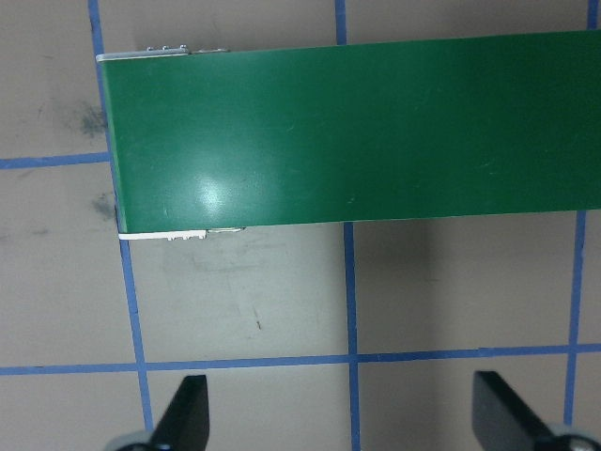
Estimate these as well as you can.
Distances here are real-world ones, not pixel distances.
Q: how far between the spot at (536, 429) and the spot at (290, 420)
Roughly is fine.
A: 435 mm.
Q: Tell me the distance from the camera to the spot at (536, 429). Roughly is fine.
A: 111 mm.
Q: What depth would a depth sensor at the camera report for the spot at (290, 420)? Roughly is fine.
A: 502 mm.
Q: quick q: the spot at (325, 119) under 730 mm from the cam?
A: Yes.
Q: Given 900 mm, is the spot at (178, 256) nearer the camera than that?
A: Yes.
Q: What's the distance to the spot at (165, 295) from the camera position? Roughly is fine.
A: 480 mm.
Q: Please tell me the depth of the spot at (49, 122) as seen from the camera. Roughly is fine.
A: 451 mm.
